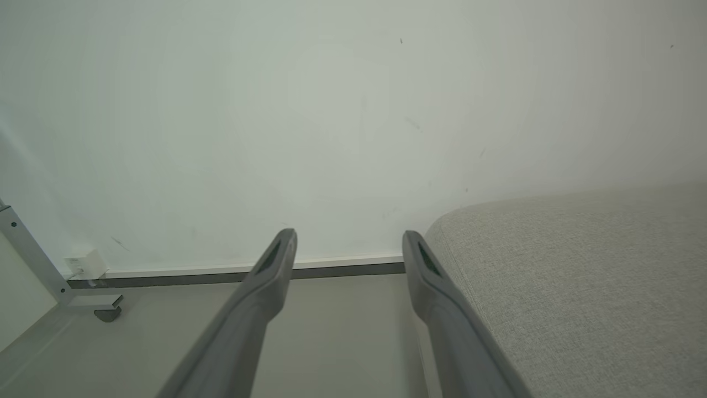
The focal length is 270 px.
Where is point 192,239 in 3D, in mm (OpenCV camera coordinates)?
(-473, 57, 796)

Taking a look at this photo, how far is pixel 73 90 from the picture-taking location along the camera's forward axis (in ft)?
1.980

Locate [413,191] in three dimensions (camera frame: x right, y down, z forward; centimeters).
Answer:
(15.5, -7.3, 68.1)

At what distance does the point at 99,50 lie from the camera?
560 mm

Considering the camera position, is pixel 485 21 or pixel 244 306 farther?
pixel 485 21

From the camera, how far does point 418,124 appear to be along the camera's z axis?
60.1 centimetres

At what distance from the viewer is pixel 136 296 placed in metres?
0.866

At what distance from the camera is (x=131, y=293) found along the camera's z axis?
0.878 meters

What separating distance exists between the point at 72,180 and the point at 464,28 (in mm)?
1052

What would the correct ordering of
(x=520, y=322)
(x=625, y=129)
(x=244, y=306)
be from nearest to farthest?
1. (x=244, y=306)
2. (x=520, y=322)
3. (x=625, y=129)

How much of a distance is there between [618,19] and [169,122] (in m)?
0.972

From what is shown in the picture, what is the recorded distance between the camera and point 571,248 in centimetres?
28.9

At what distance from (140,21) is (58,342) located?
88.5 centimetres

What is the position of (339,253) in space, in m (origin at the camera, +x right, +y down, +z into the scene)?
(-0.037, 0.096, 0.791)

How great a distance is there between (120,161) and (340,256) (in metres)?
0.635

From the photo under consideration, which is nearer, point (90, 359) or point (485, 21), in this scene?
point (485, 21)

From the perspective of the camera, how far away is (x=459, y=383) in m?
0.060

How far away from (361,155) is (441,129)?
7.43 inches

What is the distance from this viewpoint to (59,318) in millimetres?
749

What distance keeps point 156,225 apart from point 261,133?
0.446 metres

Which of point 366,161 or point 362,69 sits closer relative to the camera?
point 362,69

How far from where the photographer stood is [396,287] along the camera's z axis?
30.15 inches

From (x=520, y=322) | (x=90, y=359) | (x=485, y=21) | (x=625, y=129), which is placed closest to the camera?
(x=520, y=322)
